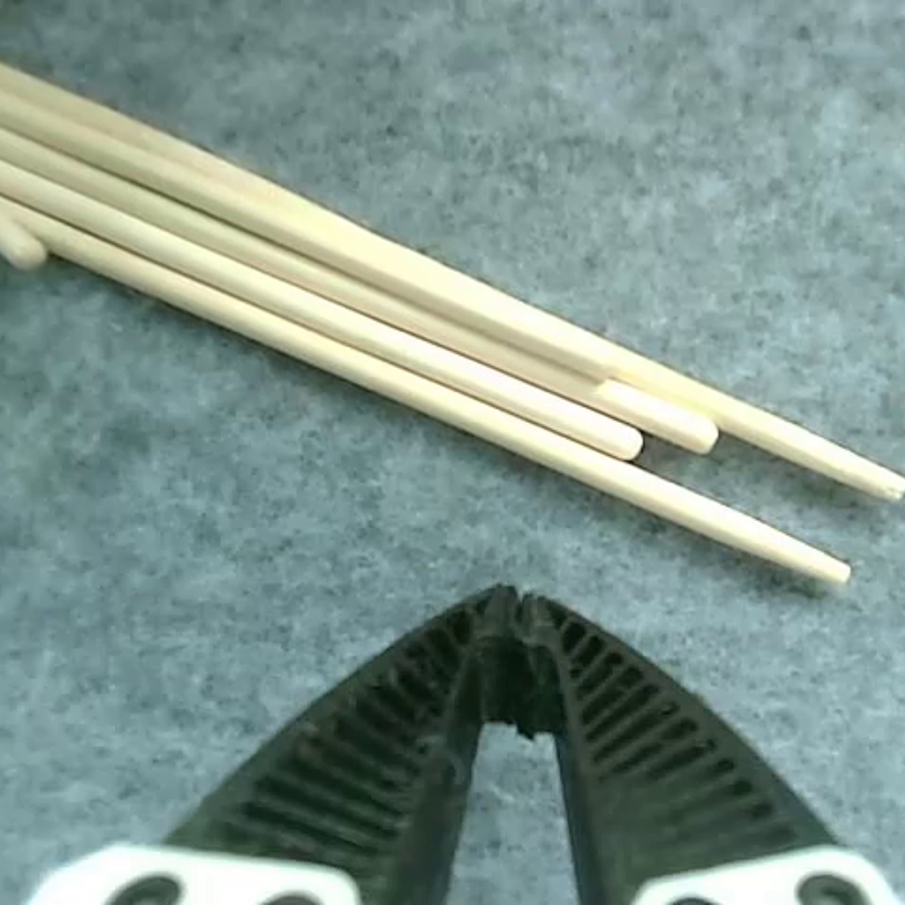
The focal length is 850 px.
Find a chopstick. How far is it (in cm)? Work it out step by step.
Position in the image: (479, 419)
Opposite edges: (16, 218), (847, 577)
Span in the image = √((847 - 16)² + (577 - 218)²) = 905 px
True span ≈ 15.1 cm
Distance from the camera = focal length · true span / span in the image = 850 · 15.1 / 905 = 14.2 cm
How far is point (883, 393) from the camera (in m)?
0.146
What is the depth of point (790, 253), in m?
0.150
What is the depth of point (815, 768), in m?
0.136
